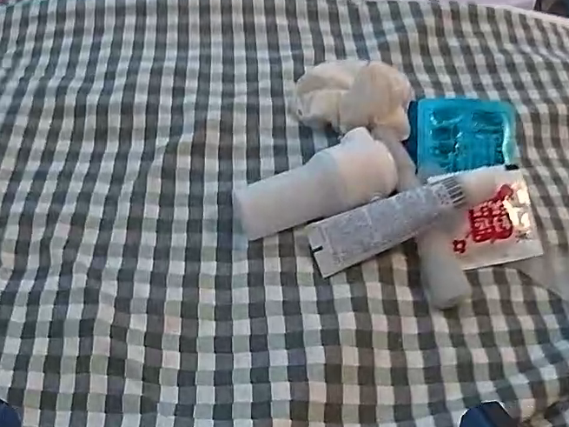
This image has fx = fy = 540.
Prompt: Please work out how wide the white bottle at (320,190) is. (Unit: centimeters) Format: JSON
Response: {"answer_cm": 3.5}

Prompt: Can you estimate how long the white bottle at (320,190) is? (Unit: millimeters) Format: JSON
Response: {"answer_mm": 101}

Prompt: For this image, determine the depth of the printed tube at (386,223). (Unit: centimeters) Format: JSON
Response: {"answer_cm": 29.6}

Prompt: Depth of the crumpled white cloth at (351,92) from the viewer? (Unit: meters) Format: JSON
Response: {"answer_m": 0.333}

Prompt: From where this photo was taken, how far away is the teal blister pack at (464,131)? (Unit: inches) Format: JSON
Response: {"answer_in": 12.9}

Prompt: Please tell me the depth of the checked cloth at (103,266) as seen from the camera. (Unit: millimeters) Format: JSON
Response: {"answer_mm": 310}

